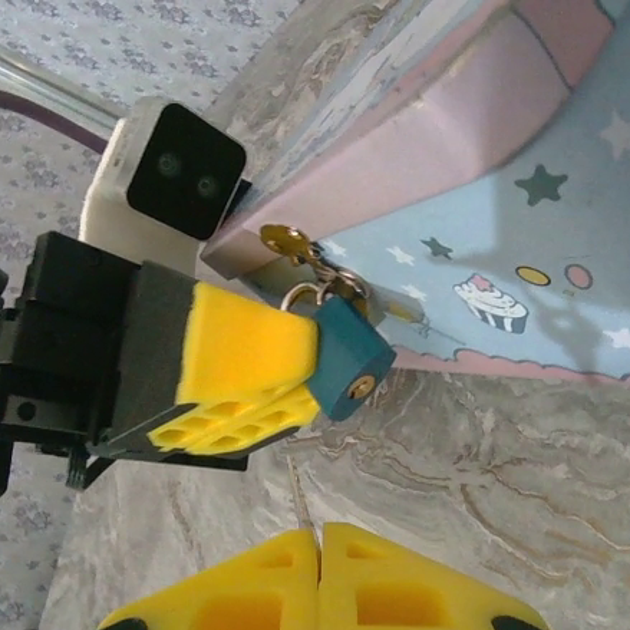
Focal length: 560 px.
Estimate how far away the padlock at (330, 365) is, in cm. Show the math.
True size ≈ 2.4 cm
Opposite edges: (307, 389), (371, 325)
Size in the image = √((371 - 307)² + (389 - 325)²) = 91 px
Distance from the camera = focal length × true size / size in the image = 560 × 2.4 / 91 = 14.8 cm
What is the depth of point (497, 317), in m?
0.118
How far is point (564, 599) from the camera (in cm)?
17.2
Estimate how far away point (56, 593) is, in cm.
64.8
